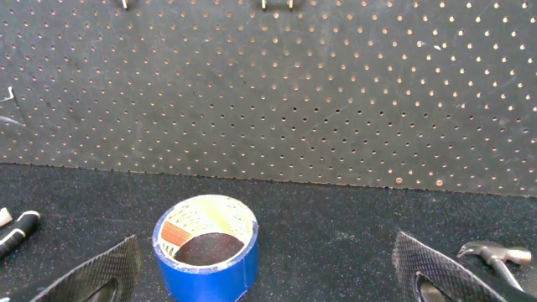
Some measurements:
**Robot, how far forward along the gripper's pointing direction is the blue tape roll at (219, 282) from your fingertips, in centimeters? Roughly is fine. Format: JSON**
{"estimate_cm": 7}

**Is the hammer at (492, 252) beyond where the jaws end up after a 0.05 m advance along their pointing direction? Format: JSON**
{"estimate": true}

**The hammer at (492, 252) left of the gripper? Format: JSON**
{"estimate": false}

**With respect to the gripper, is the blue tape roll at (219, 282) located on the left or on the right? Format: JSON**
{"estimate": "left"}

